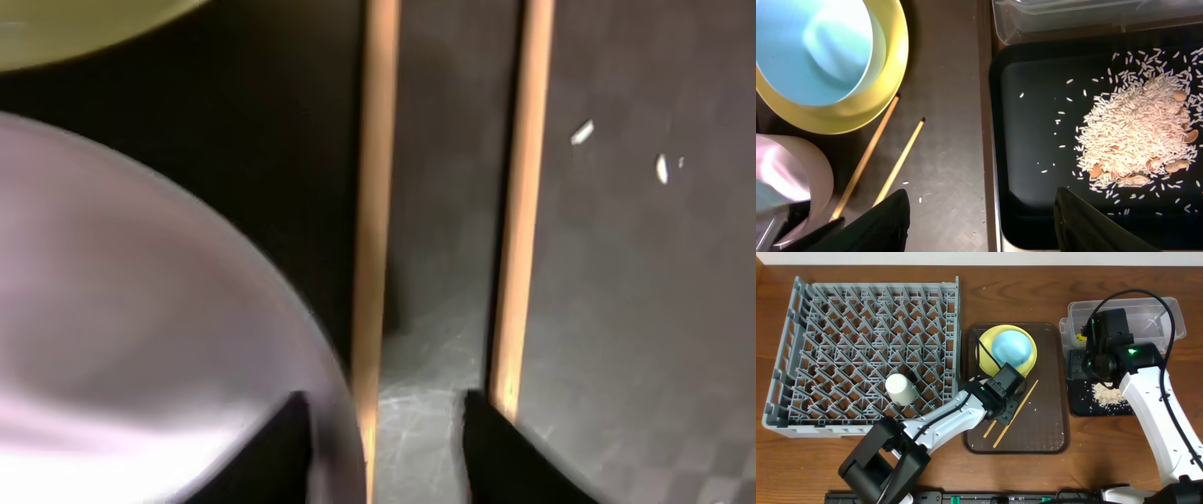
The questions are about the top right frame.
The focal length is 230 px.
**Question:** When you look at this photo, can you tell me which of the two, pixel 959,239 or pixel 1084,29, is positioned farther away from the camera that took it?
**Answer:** pixel 959,239

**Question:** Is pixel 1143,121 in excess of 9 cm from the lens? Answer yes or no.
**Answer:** yes

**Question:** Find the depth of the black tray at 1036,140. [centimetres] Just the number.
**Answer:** 23.5

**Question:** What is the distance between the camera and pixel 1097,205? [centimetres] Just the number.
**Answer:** 23.6

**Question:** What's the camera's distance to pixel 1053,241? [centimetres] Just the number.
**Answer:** 21.6

